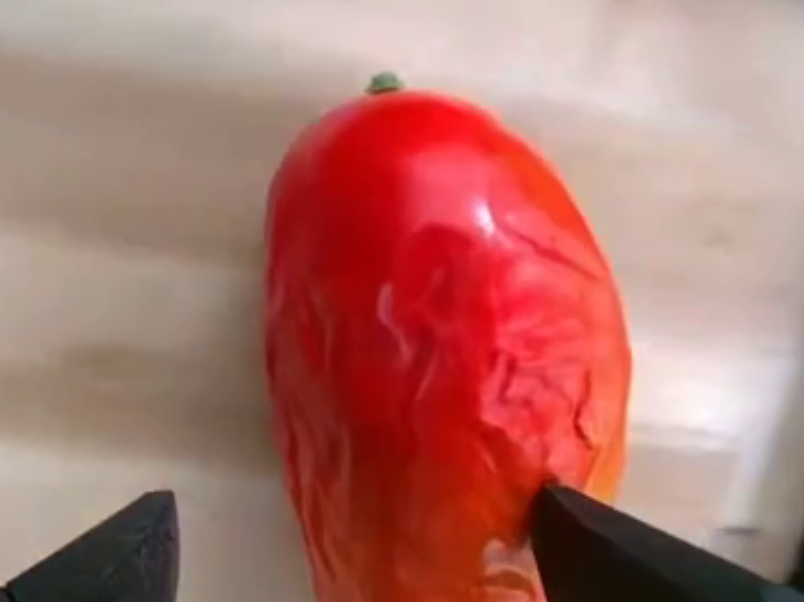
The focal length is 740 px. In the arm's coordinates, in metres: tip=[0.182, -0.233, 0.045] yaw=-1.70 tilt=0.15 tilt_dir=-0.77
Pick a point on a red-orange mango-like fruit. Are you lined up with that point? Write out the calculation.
Red-orange mango-like fruit: at (451, 403)
Where the gripper would land: (370, 516)
Error right in the image ≈ 0.010 m
Error up in the image ≈ 0.018 m
Image right, in the arm's axes = (cos(yaw), sin(yaw)) = (cos(-1.70), sin(-1.70)) = (-0.129, -0.992)
Image up, in the arm's axes = (-sin(yaw), cos(yaw)) = (0.992, -0.129)
Move = error right × image right + error up × image up = 0.010 × (-0.129, -0.992) + 0.018 × (0.992, -0.129) = (0.017, -0.012) m
Goal = tip + move = (0.182, -0.233) + (0.017, -0.012) = (0.199, -0.245) m
Distance to move = √(0.017² + (-0.012)²) = 0.021 m
Lined up (within 0.02 m)? 0.021 ≥ 0.02, so no
